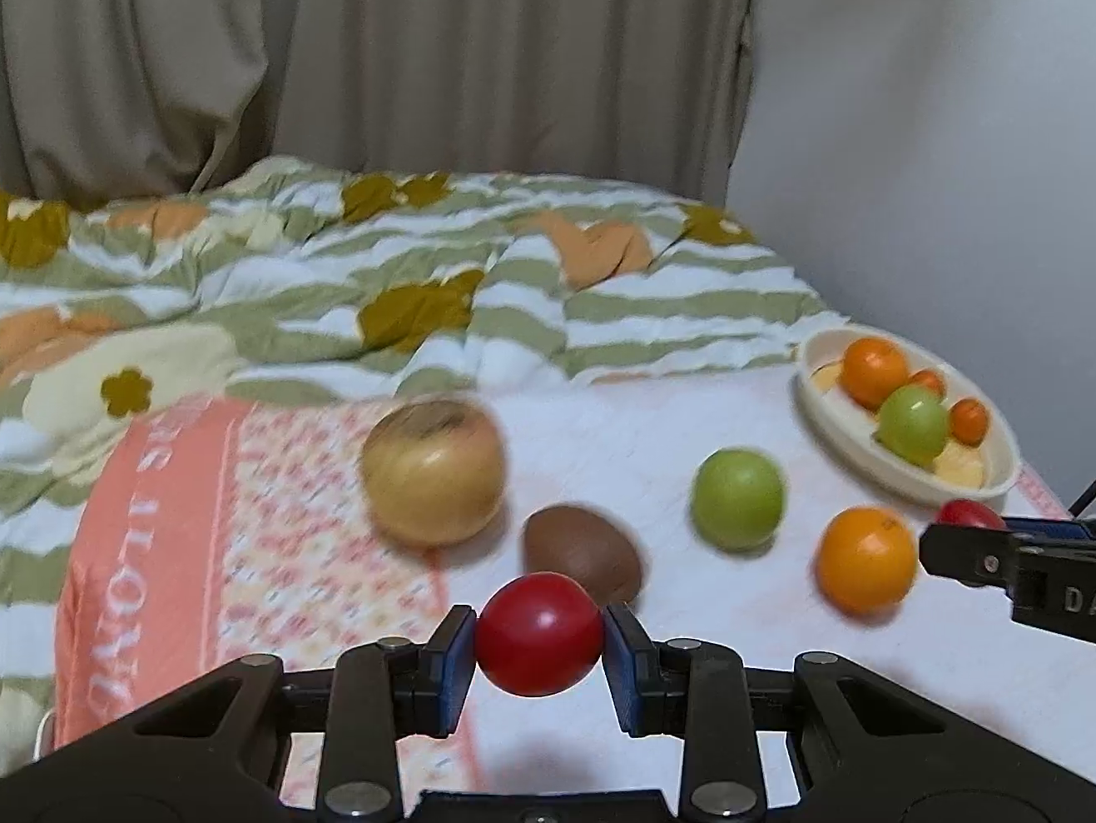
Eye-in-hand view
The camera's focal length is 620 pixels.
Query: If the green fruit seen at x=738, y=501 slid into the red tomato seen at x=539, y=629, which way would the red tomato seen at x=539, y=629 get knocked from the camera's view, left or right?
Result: left
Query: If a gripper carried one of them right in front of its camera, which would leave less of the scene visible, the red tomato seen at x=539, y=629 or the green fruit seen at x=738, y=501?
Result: the green fruit
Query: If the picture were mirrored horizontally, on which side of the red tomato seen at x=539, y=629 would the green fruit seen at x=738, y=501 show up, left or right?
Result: left
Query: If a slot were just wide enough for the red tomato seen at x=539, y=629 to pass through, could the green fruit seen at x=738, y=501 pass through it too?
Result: no
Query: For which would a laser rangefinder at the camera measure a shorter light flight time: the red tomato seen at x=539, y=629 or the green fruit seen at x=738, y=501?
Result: the red tomato
